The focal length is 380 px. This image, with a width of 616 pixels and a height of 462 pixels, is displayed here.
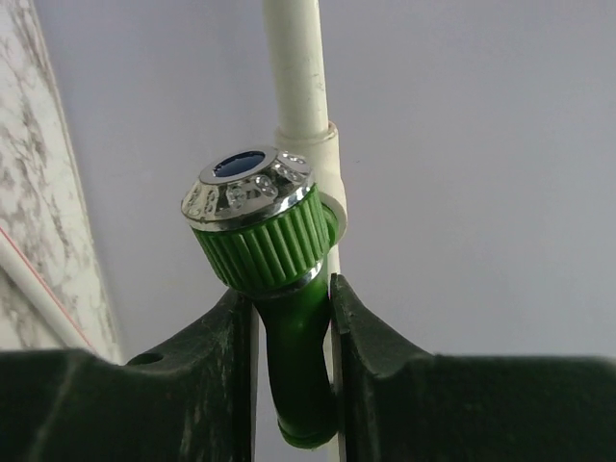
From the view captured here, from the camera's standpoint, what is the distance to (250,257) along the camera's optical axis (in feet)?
0.326

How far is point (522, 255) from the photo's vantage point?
70.7cm

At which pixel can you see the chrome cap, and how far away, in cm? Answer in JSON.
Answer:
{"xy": [252, 206], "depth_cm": 9.5}

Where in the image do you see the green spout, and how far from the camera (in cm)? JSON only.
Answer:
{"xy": [294, 337], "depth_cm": 11.5}

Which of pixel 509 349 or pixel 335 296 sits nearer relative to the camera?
pixel 335 296

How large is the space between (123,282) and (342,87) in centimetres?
53.1

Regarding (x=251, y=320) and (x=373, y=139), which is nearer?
(x=251, y=320)

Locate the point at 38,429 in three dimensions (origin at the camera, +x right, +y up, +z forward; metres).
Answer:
(-0.023, -0.016, 0.031)

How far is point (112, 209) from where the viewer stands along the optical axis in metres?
0.676

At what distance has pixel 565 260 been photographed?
71.0cm

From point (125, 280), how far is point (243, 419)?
2.247 feet

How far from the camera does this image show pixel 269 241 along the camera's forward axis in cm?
9.7

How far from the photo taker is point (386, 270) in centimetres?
70.5

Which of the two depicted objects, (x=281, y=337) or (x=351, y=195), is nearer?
(x=281, y=337)

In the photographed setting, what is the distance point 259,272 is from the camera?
10.3cm

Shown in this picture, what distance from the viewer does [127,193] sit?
26.52 inches

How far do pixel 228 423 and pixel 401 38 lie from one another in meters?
0.701

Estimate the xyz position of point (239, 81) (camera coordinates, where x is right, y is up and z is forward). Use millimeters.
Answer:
(-126, 266, 656)
